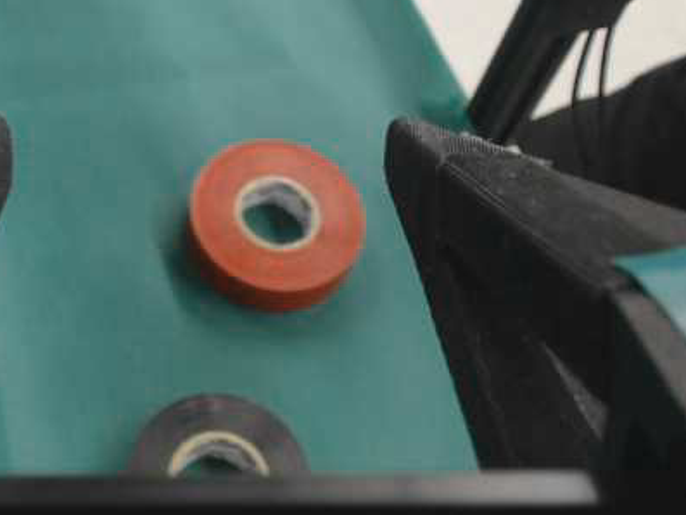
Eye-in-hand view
Teleop here, how wide is the black tape roll so I can set the jaws? Answer in cm. Answer in JSON.
Answer: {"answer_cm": 2.3}
How long is the black tape roll in reality? Answer in cm. Answer in JSON.
Answer: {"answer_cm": 5.6}
How far off is the black tape roll from whoever took this picture? Answer in cm. Answer in JSON.
Answer: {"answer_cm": 40.6}
